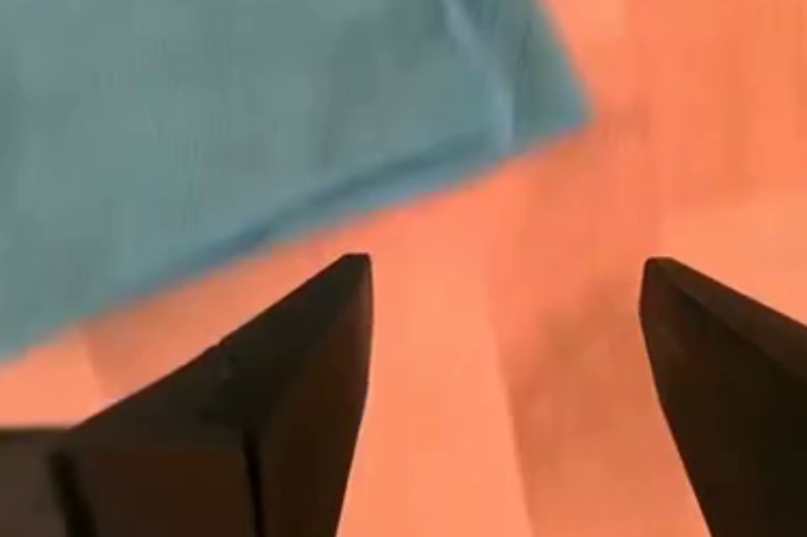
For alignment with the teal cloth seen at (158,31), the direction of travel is left.
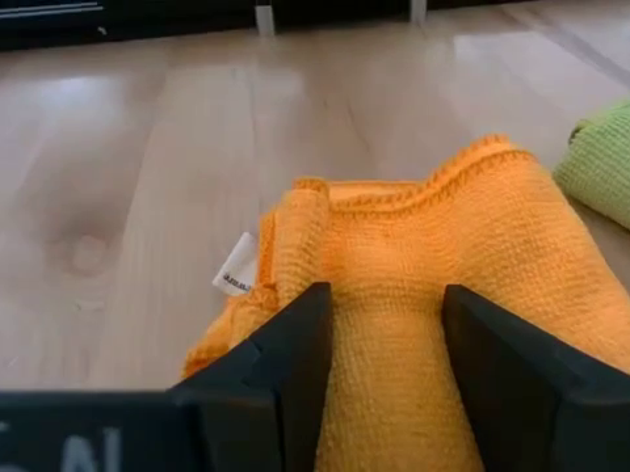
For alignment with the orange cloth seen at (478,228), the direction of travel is right.
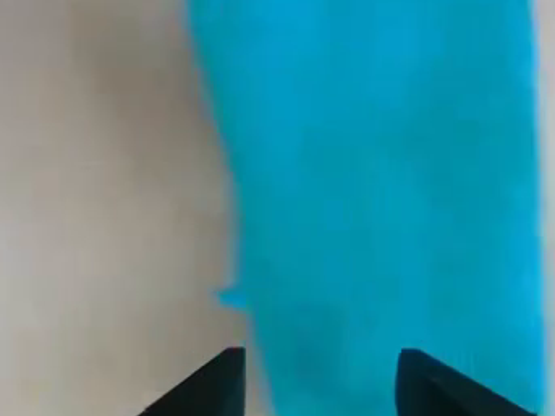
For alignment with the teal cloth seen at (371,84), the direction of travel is right.
